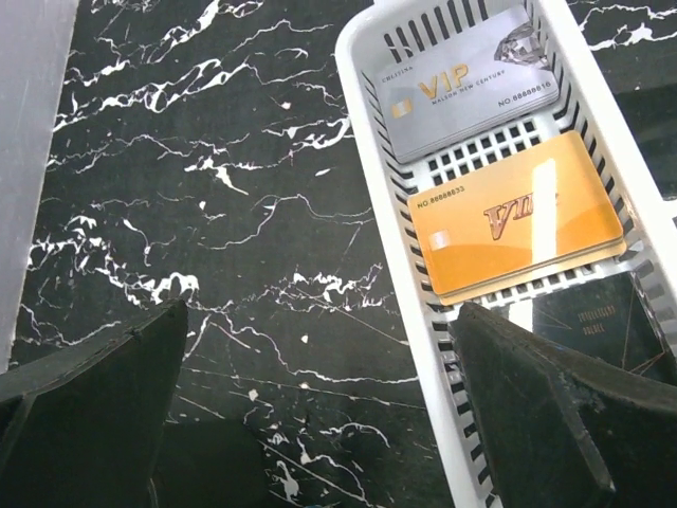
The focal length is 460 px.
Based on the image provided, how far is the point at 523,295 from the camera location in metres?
0.219

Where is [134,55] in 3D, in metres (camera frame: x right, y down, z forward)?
(-0.176, -0.171, 0.390)

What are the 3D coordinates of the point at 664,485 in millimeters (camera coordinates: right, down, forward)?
(44, 31, 61)

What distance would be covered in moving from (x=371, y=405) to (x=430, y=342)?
0.220ft

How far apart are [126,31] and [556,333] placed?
0.418 metres

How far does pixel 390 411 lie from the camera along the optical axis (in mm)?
240

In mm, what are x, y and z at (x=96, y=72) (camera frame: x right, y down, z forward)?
(-220, -165, 408)

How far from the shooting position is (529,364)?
0.099 metres

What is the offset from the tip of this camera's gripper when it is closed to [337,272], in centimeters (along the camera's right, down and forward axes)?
(0.6, -0.8, 12.0)

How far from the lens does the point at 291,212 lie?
0.954 feet

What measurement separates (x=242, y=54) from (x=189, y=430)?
26.0 centimetres

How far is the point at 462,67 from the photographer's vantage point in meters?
0.247

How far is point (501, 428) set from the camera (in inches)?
4.52

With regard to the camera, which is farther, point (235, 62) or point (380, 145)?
point (235, 62)

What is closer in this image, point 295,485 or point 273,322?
point 295,485

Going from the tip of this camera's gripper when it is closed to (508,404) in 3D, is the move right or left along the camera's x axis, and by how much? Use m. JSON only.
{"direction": "right", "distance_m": 0.047}

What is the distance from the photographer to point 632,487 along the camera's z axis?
67 millimetres

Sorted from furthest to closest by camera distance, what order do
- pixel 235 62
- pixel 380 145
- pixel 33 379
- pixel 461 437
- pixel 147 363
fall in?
1. pixel 235 62
2. pixel 380 145
3. pixel 461 437
4. pixel 147 363
5. pixel 33 379

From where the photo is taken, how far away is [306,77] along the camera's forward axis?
306 millimetres

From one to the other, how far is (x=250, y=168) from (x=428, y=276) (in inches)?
5.92

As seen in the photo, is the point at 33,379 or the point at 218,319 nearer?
the point at 33,379

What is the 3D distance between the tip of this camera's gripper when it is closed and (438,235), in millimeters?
104

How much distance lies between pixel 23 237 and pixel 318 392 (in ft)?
1.037

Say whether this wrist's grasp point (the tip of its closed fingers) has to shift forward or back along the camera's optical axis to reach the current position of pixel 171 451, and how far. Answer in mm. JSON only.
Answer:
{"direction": "forward", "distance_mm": 34}

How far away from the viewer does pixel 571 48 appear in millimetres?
200

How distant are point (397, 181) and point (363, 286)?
0.061 metres

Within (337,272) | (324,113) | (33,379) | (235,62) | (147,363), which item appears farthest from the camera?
(235,62)
